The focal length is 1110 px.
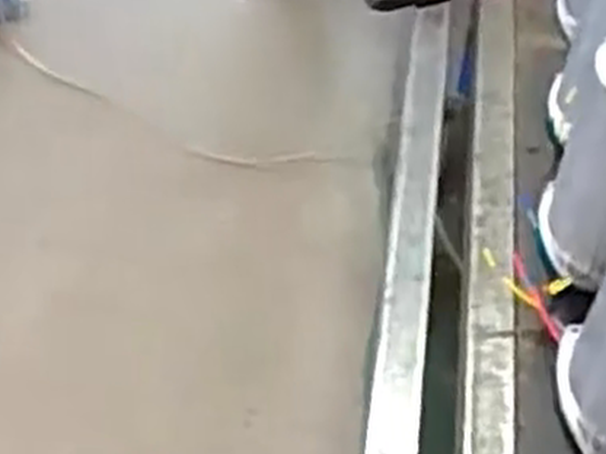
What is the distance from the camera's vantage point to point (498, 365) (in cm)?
81.2

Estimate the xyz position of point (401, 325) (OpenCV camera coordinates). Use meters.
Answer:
(0.073, 0.075, 0.838)

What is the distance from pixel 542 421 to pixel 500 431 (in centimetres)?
3.0

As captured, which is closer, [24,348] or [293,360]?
[293,360]

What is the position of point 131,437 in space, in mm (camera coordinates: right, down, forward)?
(-282, 347, 1808)

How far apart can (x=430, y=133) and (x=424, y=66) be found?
7.5 centimetres

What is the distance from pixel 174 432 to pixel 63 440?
18.8 centimetres

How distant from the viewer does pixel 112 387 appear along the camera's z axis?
6.153 ft

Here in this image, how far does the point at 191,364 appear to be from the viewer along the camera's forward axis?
1.874 meters

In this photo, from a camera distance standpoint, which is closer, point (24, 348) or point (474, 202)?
point (474, 202)

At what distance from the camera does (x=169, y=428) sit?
5.910 feet

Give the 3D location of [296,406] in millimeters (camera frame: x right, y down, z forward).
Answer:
(-11, 280, 1716)

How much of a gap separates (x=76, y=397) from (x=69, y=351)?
98 millimetres

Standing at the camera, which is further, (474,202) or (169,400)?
(169,400)

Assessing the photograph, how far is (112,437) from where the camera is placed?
180.1cm

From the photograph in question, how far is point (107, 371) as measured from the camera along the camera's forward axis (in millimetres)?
1895

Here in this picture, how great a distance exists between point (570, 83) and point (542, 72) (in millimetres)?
120

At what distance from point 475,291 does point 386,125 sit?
1.431 m

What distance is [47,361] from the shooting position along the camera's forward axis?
1931 mm

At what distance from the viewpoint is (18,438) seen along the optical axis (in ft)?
6.099

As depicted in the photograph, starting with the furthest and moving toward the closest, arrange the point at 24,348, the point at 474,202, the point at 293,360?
the point at 24,348 → the point at 293,360 → the point at 474,202

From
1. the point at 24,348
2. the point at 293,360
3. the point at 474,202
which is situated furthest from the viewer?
the point at 24,348

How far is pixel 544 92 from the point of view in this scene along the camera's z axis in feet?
3.374
